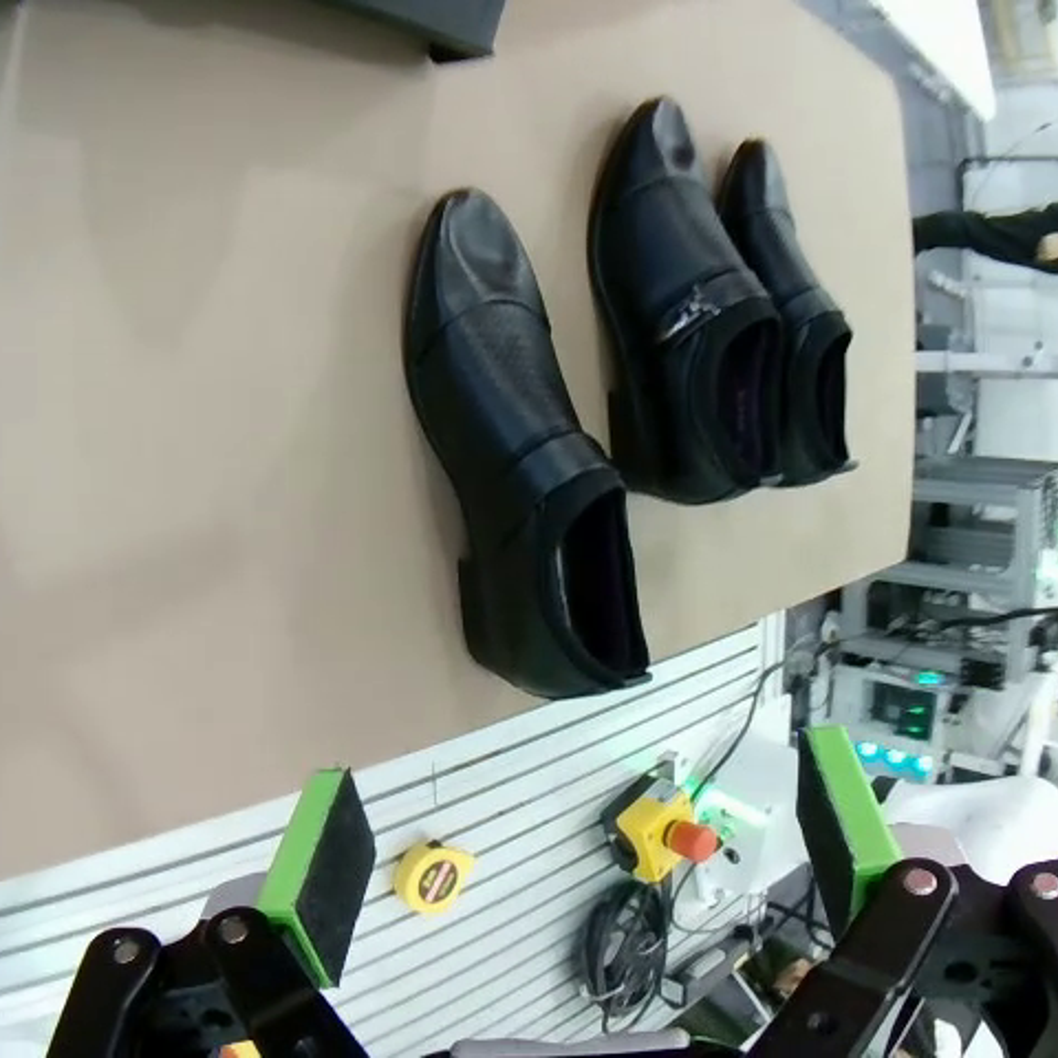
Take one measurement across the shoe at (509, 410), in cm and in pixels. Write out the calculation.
Actual span ~ 26.4 cm
Edge pixels: (460, 193), (575, 694)
Span in pixels = sqrt((575 - 460)**2 + (694 - 193)**2) = 514 px
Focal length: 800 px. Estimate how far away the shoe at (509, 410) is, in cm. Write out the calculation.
Distance from the camera = focal length * actual span / span in pixels = 800 * 26.4 / 514 = 41.1 cm
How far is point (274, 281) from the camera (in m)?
0.34
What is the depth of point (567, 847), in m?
0.75
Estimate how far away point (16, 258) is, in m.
0.26
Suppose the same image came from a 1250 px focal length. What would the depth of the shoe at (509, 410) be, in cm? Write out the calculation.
Distance from the camera = focal length * actual span / span in pixels = 1250 * 26.4 / 514 = 64.2 cm
